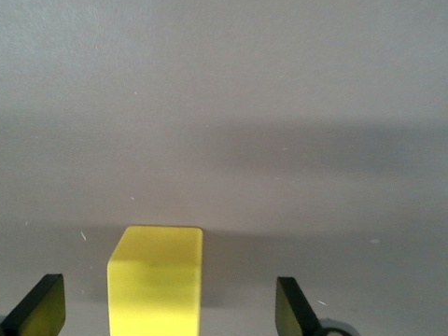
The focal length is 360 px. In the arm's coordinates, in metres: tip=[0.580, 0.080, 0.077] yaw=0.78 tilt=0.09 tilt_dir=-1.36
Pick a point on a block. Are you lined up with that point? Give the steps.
Block: at (154, 264)
Going straight down, the gripper lands at: (181, 246)
Error right in the picture ≈ -0.013 m
Error up in the picture ≈ -0.004 m
Picture right, in the arm's axes = (cos(yaw), sin(yaw)) = (cos(0.78), sin(0.78)) = (0.711, 0.703)
Picture up, in the arm's axes = (-sin(yaw), cos(yaw)) = (-0.703, 0.711)
Move = error right × picture right + error up × picture up = -0.013 × (0.711, 0.703) + (-0.004) × (-0.703, 0.711) = (-0.006, -0.012) m
Target = tip + move = (0.580, 0.080) + (-0.006, -0.012) = (0.574, 0.068) m
Distance to move = √((-0.006)² + (-0.012)²) = 0.013 m
Lined up (within 0.02 m)? 0.013 < 0.02, so yes
